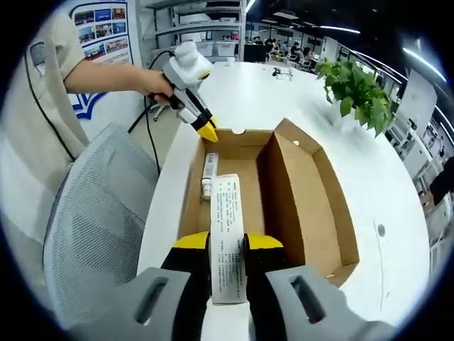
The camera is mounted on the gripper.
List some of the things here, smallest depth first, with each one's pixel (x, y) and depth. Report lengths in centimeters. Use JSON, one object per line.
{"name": "brown cardboard box", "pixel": [291, 192], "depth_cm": 20.9}
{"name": "white tube", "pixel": [211, 160], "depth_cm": 32.4}
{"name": "metal shelf", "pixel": [213, 59], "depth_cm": 178.5}

